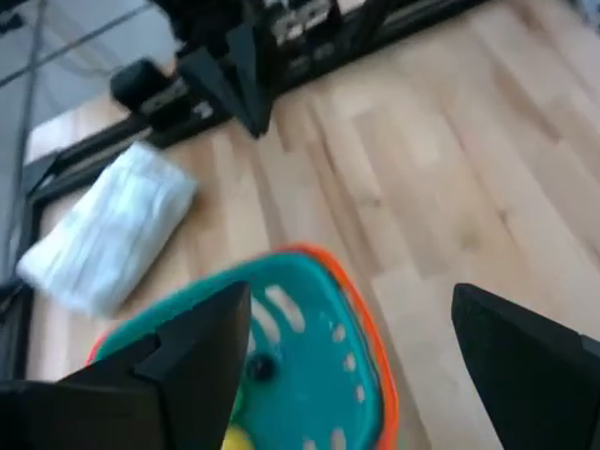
Which of these two is further from the camera: the white bag near [113, 238], the spot at [506, 403]?
1) the spot at [506, 403] 2) the white bag near [113, 238]
2
Ranking the spot at [354, 69] and the spot at [215, 83] by distance from the camera, which comes out farther?
1) the spot at [215, 83] 2) the spot at [354, 69]
2
Guess how far the spot at [36, 369] is from the lens.
1) 0.48 meters 2) 0.12 meters 3) 0.06 meters 4) 0.24 meters
1
Compute the depth of the spot at [336, 185] in camera coordinates.
1) 0.45 meters 2) 0.29 meters 3) 0.70 meters 4) 0.19 meters
1
For this image, is the camera closer to the spot at [99, 355] or not, when compared with the spot at [498, 164]?
1) Yes 2) No
1
